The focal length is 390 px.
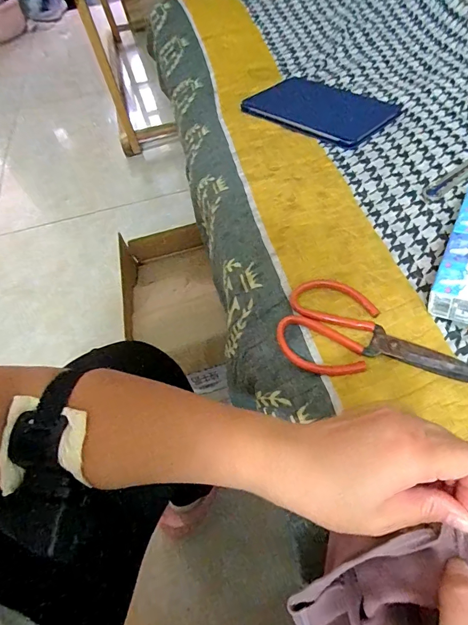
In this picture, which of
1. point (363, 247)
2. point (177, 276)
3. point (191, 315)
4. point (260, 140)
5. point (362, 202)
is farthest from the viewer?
point (177, 276)

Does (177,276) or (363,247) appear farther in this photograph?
(177,276)

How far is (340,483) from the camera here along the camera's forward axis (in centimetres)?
20.4

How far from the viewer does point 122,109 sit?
155.7 cm

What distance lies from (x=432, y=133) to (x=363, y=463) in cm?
61.2

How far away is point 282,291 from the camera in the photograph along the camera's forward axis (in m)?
0.456

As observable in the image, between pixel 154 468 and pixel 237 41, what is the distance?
1025 mm

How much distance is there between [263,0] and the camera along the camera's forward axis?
1062 mm

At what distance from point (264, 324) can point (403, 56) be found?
29.94 inches

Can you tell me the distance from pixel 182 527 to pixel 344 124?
75.7cm

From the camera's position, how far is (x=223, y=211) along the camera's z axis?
0.579 metres

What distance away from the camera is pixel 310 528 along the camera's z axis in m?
0.357

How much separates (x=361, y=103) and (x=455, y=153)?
0.238m

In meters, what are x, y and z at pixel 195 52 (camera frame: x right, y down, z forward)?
(-0.076, -0.579, 0.894)

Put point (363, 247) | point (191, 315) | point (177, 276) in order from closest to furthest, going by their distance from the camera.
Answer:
point (363, 247) → point (191, 315) → point (177, 276)

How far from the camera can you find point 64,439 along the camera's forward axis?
0.269 metres

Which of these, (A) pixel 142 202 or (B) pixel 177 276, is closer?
(B) pixel 177 276

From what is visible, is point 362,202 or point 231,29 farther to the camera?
point 231,29

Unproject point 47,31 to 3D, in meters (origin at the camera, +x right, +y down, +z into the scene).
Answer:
(-0.937, -1.448, 2.177)

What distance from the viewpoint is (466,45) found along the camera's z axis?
2.490 ft

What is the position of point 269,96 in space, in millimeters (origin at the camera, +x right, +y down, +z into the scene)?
(75, -406, 738)

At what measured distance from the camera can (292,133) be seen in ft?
2.186

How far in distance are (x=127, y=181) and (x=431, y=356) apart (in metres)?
1.245
